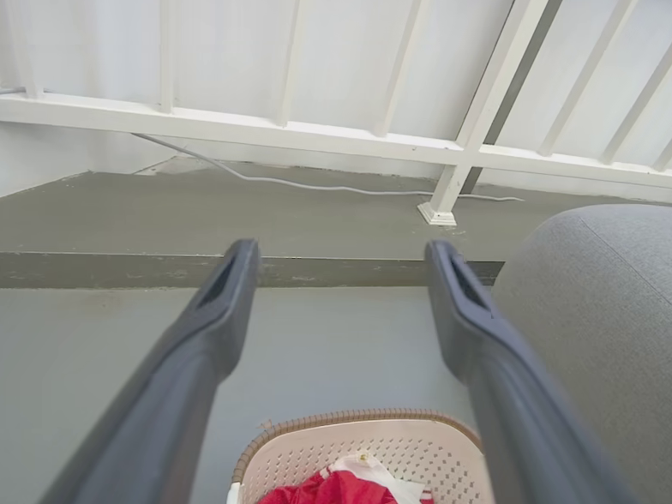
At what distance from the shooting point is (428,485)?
52.7cm

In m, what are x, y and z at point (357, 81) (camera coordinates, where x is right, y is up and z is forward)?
(0.043, 0.338, 0.811)

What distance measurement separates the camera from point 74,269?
0.651m

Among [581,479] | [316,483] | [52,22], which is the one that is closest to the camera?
[581,479]

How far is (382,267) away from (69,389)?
21.25 inches

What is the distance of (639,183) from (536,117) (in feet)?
0.982

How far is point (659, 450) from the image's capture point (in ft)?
1.452

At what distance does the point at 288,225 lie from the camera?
817 millimetres

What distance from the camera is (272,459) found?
1.473 ft

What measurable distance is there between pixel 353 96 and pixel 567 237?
0.476 m

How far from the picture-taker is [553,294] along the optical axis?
1.903ft

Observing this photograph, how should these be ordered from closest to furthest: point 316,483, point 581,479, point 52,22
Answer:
point 581,479
point 316,483
point 52,22

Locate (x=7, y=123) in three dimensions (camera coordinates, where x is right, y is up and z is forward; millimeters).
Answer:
(-528, 205, 633)

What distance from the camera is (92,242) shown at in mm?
661

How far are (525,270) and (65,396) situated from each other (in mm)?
668

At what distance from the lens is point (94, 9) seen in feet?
2.099

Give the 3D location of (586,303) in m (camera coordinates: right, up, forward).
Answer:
(0.317, -0.065, 0.535)

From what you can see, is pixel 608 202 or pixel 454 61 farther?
pixel 608 202

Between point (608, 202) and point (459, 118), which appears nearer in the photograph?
point (459, 118)

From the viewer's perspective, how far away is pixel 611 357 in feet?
1.631

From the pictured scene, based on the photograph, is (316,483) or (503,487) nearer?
(503,487)

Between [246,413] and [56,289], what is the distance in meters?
0.377

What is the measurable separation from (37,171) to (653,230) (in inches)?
38.52
